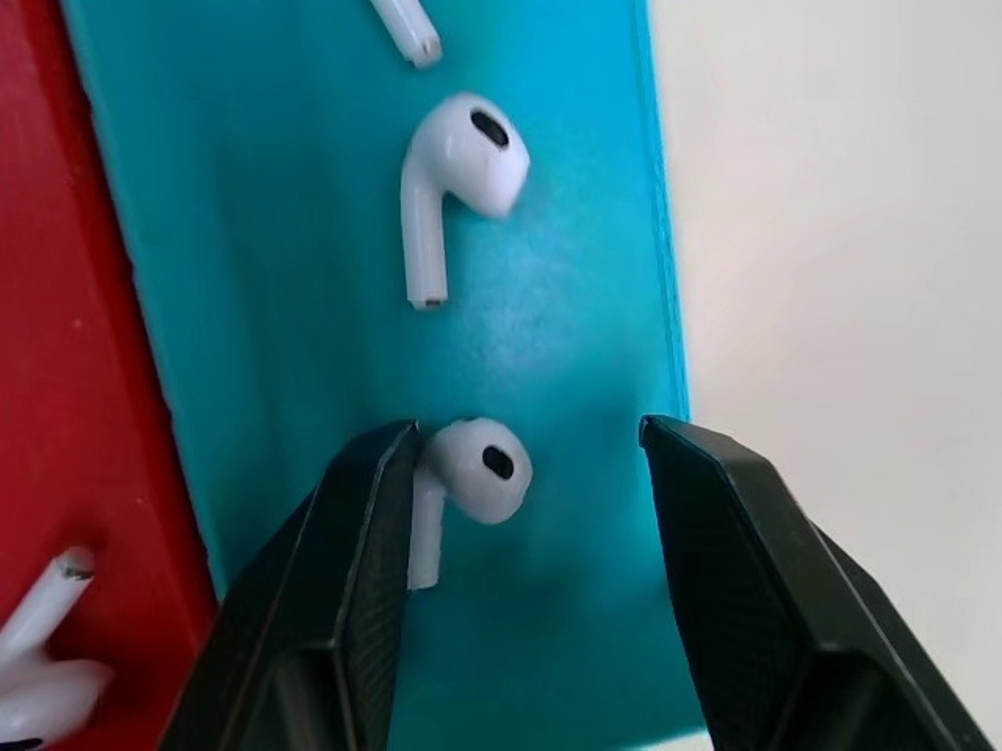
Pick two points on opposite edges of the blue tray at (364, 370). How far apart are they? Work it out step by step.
Actual span ≈ 8.3 cm
Endpoints: (165, 392), (679, 337)
Apparent span = sqrt((679 - 165)^2 + (392 - 337)^2) = 517 px
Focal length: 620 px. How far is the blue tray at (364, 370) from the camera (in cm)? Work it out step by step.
Distance from the camera = focal length * actual span / apparent span = 620 * 8.3 / 517 = 10.0 cm
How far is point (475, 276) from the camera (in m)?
0.101
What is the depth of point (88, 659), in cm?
9.2
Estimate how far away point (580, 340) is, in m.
0.106
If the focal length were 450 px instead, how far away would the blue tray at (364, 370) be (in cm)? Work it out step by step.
Distance from the camera = focal length * actual span / apparent span = 450 * 8.3 / 517 = 7.2 cm
